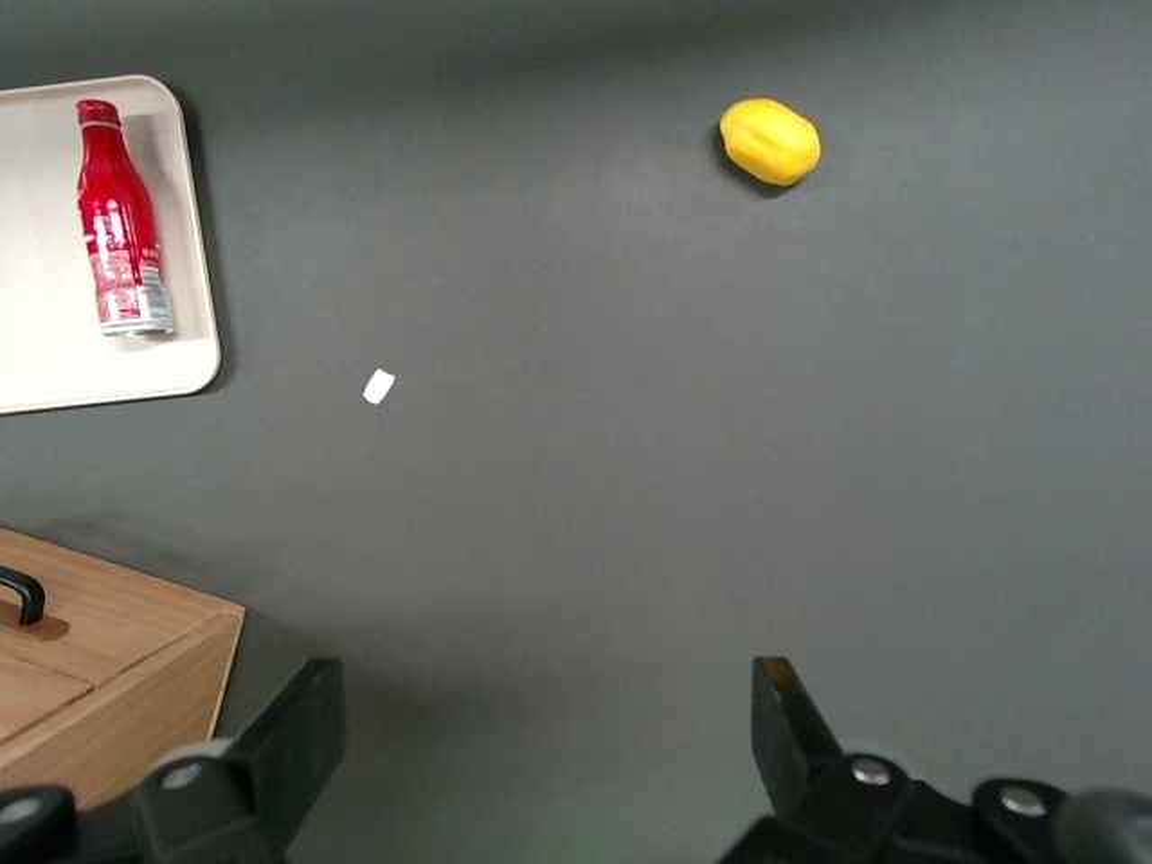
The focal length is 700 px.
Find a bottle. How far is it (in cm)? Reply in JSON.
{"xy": [119, 220], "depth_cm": 56.7}
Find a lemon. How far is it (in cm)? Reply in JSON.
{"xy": [769, 141], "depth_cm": 54.0}
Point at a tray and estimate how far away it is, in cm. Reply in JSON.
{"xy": [54, 351], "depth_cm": 61.1}
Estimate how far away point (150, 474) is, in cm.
62.0
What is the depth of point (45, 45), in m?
0.59
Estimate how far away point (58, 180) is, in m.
0.60
